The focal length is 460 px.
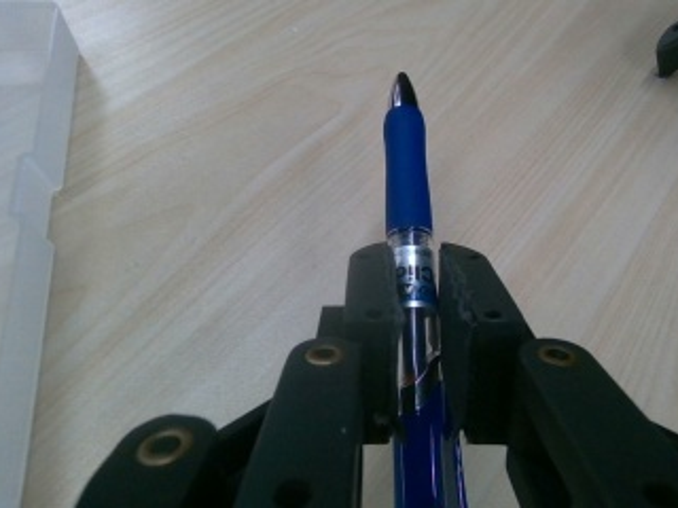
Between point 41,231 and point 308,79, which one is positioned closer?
point 41,231

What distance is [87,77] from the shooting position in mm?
189

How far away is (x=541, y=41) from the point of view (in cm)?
21.8

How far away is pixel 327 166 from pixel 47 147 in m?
0.09

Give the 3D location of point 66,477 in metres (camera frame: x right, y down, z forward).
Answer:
(-0.071, 0.058, 0.124)

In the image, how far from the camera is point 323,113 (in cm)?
18.7

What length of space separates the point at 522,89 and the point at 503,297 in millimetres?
156

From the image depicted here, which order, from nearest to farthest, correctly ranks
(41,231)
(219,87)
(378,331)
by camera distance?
1. (378,331)
2. (41,231)
3. (219,87)

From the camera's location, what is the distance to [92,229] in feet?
0.52

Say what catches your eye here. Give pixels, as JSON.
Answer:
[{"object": "blue pen", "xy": [407, 168]}]

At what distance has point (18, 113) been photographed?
178 millimetres

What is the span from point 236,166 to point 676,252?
0.17 meters

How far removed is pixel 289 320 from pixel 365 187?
0.06 m

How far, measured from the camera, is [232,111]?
18.5 centimetres

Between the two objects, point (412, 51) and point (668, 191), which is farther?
point (412, 51)

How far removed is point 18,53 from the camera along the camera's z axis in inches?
7.53

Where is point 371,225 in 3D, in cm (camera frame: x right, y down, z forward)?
(1.2, -1.0, 16.4)

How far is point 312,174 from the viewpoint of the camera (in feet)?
0.57
